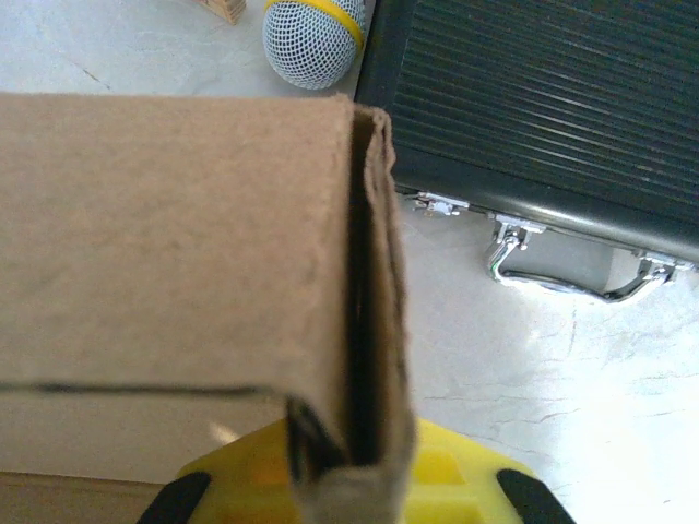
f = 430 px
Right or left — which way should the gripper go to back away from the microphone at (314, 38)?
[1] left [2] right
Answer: [2] right
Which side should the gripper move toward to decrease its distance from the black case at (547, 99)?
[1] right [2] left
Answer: [1] right
